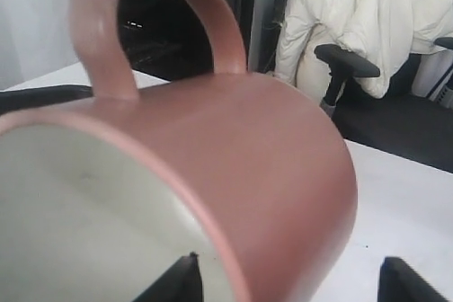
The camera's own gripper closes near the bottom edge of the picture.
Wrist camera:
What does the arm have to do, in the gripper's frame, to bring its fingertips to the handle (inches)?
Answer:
left 2.0 inches, up 2.6 inches, forward 0.7 inches
